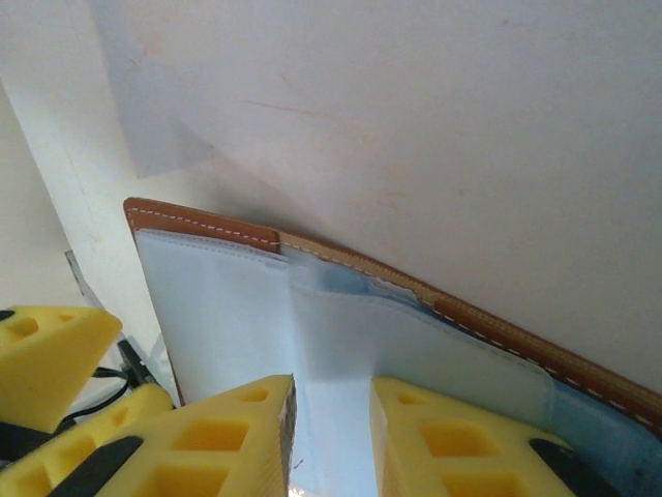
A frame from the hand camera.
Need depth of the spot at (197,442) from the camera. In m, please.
0.071 m

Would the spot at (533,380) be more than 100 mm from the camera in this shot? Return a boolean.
false

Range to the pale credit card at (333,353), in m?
0.095 m

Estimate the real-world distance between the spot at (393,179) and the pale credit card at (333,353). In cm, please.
4.4 cm

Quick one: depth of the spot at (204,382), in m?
0.141 m

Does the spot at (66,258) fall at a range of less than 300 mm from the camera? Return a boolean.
false

